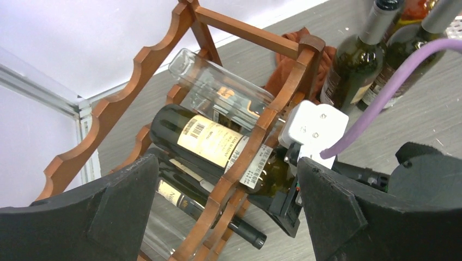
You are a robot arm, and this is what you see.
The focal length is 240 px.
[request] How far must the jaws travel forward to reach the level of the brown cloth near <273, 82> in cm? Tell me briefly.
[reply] About 35.8 centimetres, forward only.
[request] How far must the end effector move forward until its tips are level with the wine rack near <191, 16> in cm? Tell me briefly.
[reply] Around 29.8 centimetres forward.
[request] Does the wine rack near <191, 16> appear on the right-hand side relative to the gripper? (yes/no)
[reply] No.
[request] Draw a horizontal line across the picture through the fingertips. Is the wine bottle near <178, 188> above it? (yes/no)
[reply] No.
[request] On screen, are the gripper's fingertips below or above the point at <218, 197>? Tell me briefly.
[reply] The gripper's fingertips appear above the point at <218, 197> in the image.
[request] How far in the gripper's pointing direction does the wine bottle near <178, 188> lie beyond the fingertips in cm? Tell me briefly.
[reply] Looks like 12.3 centimetres.
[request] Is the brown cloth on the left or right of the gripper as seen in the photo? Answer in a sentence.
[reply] That's right.
